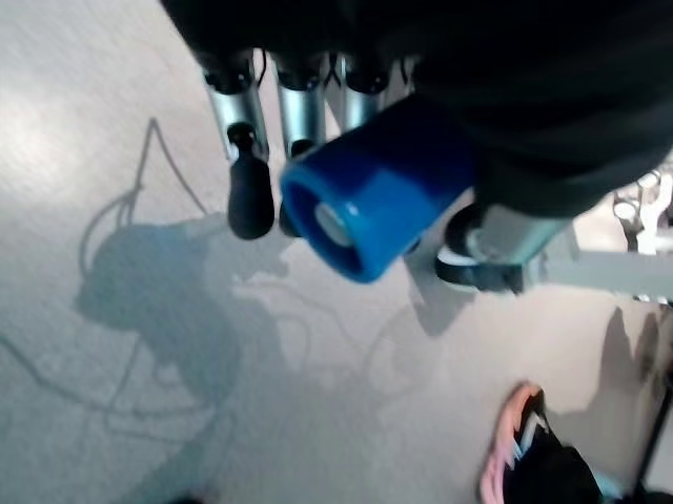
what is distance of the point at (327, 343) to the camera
49.4 centimeters
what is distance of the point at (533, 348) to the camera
81.7 centimeters
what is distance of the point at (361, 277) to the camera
11.7 centimeters
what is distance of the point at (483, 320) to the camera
71.6 centimeters
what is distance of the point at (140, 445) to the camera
36.2 centimeters
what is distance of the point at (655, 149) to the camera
6.1 centimeters
